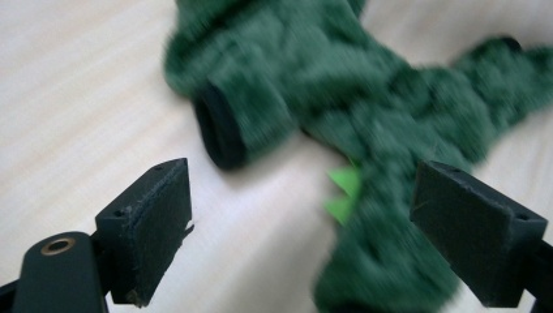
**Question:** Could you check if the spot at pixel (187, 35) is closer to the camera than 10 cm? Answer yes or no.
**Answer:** no

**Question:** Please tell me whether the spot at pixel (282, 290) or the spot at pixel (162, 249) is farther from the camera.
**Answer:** That would be the spot at pixel (282, 290).

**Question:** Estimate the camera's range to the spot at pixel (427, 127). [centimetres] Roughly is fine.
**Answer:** Looks like 16 cm.

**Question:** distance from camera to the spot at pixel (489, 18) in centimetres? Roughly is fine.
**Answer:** Approximately 26 cm.

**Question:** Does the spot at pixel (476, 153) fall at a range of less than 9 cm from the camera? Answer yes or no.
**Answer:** no

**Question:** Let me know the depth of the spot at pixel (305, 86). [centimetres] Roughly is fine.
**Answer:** That's 15 cm.

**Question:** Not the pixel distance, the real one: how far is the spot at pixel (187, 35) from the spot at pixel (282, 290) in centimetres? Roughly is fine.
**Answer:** Close to 17 cm.

